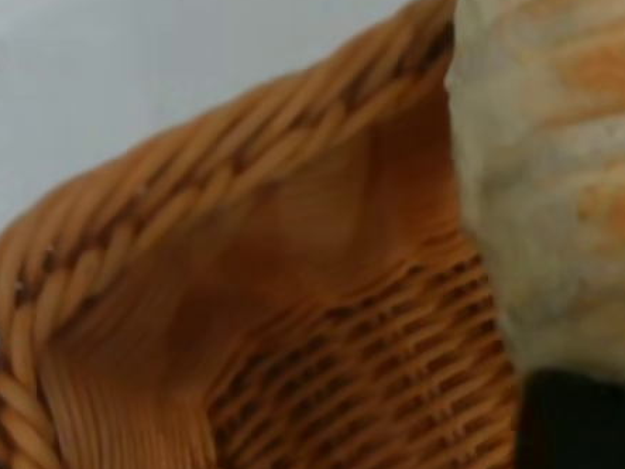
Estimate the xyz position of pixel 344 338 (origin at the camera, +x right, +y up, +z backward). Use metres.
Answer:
(0.009, -0.028, -0.236)

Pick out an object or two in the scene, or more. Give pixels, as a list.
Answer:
- bread (618, 158)

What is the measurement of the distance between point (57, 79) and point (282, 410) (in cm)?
10.8

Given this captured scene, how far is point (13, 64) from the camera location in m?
0.234

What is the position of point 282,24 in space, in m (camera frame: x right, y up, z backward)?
(-0.008, 0.060, -0.246)

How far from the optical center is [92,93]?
0.773 ft

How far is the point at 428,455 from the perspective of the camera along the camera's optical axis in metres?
0.233

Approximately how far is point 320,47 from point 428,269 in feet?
0.230

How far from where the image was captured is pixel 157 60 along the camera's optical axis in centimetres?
23.9

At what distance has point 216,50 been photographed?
0.242m

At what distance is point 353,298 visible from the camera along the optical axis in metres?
0.236

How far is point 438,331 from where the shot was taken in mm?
239

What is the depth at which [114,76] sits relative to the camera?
237 millimetres

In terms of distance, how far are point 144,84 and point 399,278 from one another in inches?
3.48

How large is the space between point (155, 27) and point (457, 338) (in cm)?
12.0
